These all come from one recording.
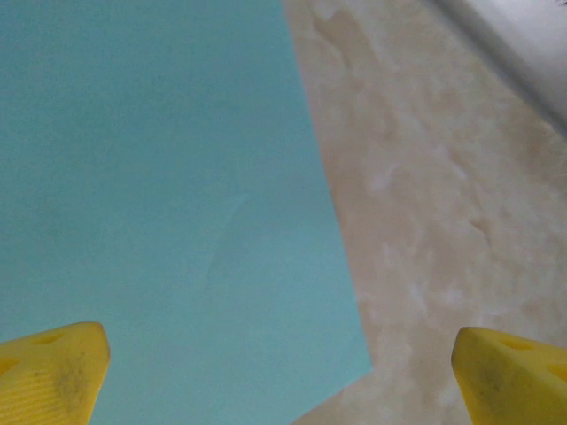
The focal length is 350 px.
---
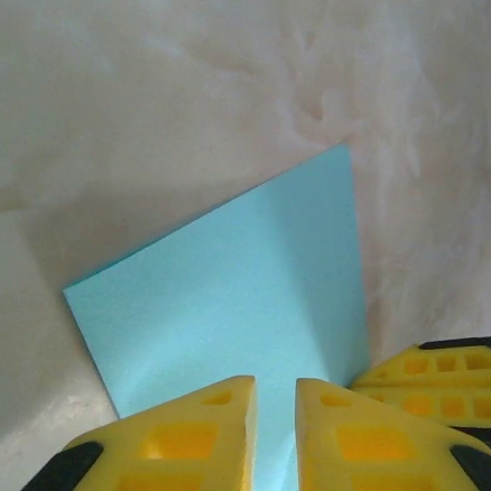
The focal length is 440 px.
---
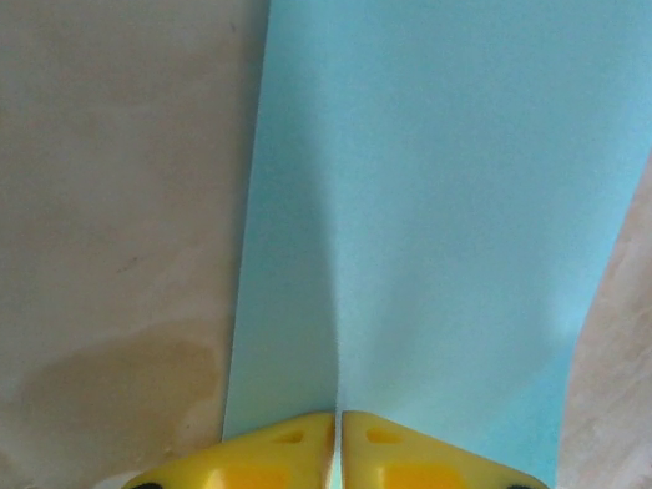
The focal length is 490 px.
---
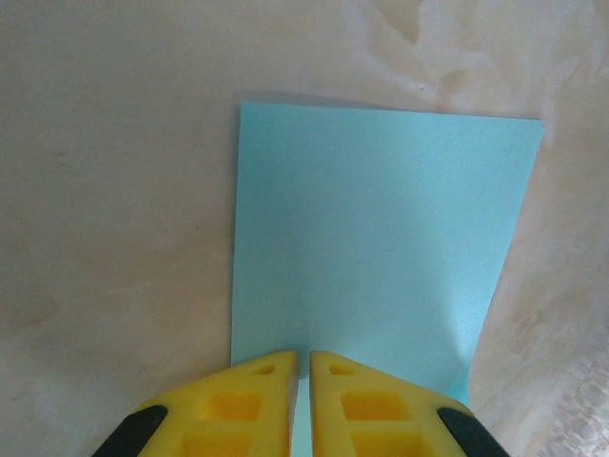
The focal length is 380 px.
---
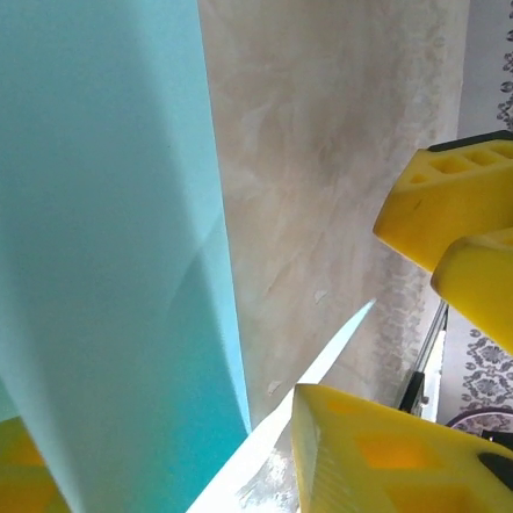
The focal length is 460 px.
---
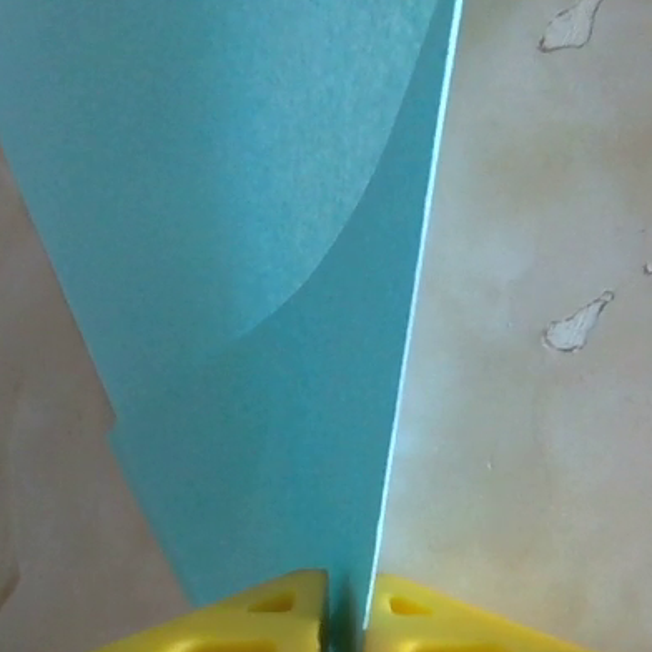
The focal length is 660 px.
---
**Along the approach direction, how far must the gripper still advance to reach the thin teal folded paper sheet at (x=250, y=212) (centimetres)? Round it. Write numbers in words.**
Five centimetres

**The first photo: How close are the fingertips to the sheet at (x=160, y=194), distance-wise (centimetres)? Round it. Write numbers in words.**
Eight centimetres

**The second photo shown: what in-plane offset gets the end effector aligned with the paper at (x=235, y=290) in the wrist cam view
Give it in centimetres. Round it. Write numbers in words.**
Left by one centimetre / up by zero centimetres

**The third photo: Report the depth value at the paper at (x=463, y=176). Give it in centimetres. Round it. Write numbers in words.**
Nine centimetres

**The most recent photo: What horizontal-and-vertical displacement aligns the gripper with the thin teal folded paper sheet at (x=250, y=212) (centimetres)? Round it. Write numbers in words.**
Left by two centimetres / up by five centimetres

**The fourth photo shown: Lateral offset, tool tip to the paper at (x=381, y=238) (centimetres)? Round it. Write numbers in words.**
Right by two centimetres

